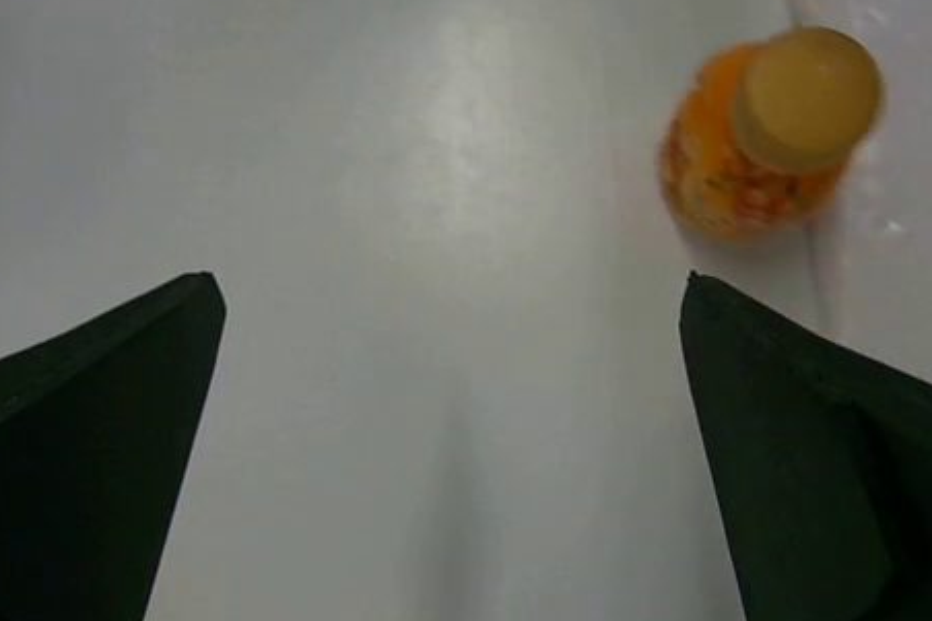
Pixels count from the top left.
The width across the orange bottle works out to 0.055 meters.
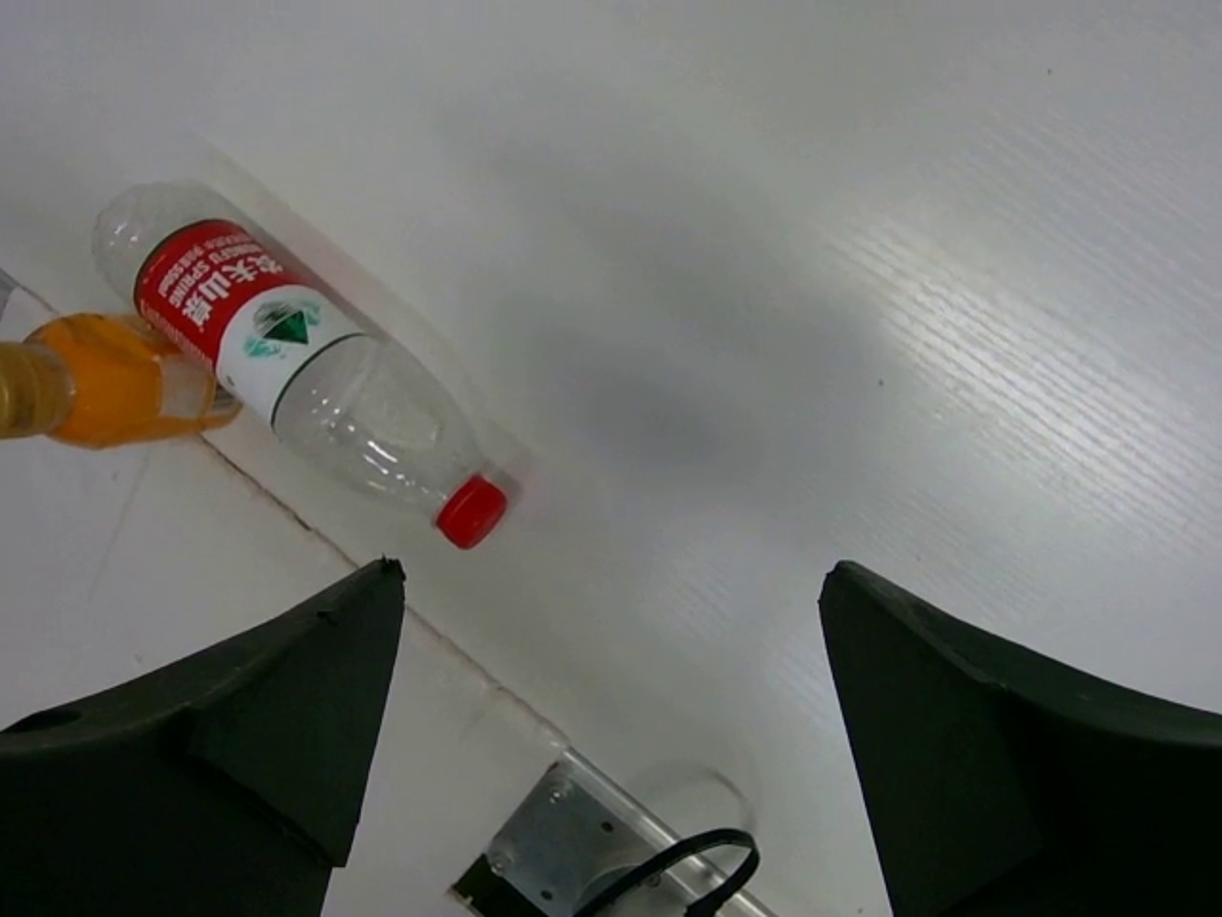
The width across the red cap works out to 0.022 meters.
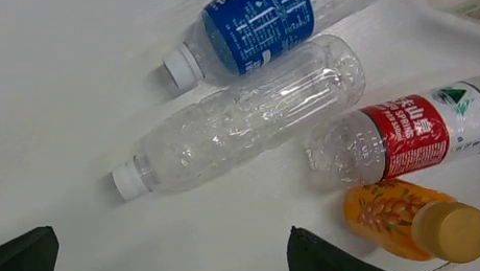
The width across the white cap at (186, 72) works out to 0.024 meters.
